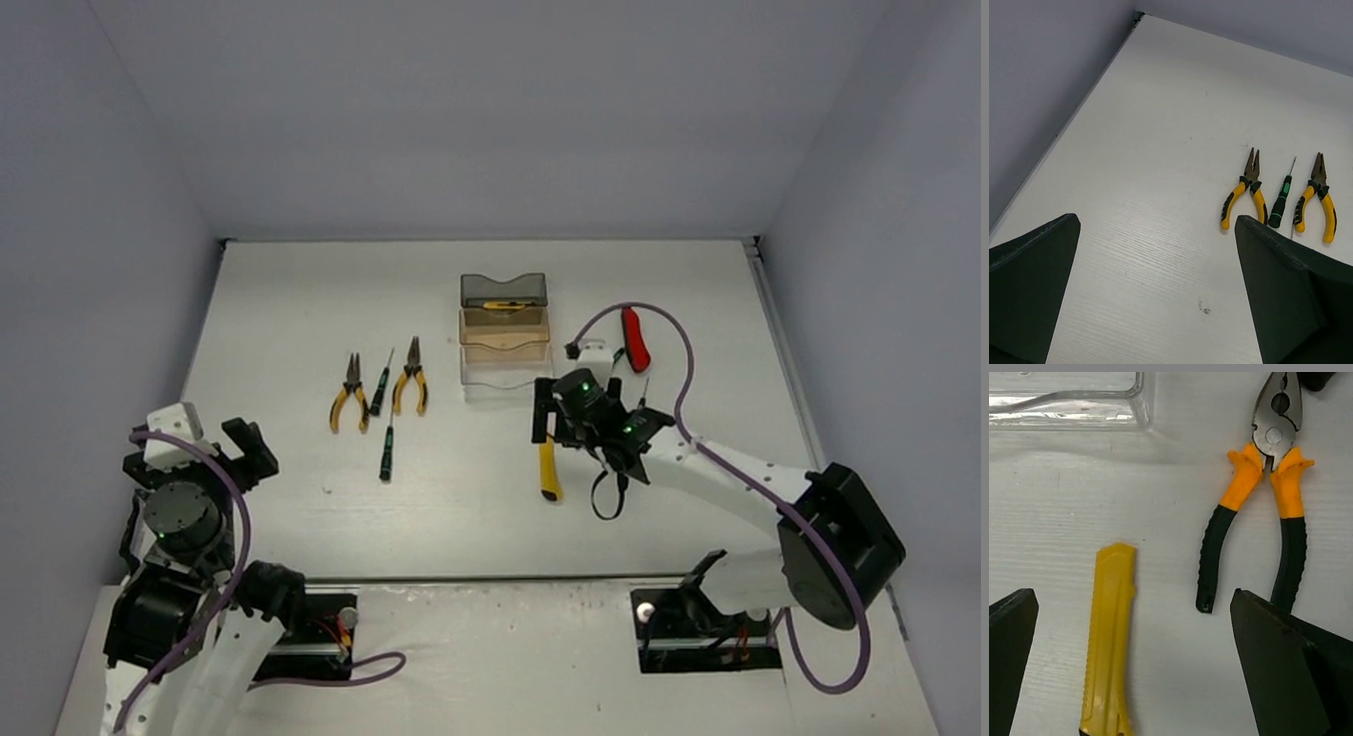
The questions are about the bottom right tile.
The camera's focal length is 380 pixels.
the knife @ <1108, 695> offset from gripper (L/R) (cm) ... 1.3 left
